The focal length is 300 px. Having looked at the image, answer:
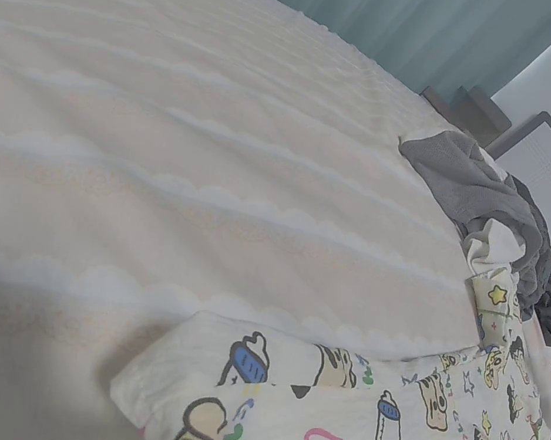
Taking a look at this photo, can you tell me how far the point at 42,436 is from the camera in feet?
0.208

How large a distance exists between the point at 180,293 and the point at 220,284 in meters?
0.022

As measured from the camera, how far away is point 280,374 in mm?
117

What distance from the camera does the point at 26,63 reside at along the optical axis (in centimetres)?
16.9

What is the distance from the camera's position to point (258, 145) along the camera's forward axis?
24.4 cm

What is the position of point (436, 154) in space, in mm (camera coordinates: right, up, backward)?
(246, 107, -466)

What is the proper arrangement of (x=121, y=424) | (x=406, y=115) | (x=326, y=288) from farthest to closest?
(x=406, y=115)
(x=326, y=288)
(x=121, y=424)

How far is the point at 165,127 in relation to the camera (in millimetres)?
196

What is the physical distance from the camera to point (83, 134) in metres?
0.154

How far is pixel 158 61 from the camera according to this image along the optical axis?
25.3 centimetres

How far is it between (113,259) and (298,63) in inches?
17.70

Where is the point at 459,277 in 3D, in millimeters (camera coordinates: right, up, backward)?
(228, -58, -356)

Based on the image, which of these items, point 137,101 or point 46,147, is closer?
point 46,147

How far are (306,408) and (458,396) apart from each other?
0.175m

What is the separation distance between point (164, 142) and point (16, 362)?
15.1 cm

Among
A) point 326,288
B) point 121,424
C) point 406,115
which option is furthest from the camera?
point 406,115

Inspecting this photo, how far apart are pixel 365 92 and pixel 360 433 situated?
0.593 m

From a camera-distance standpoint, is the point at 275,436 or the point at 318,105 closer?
the point at 275,436

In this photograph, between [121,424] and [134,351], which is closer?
[121,424]

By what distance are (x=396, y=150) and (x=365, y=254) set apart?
0.293 metres

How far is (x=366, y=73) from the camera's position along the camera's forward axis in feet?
2.539

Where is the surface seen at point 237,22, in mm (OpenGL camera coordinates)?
(-45, 318, -463)

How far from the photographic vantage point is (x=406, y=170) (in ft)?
1.450
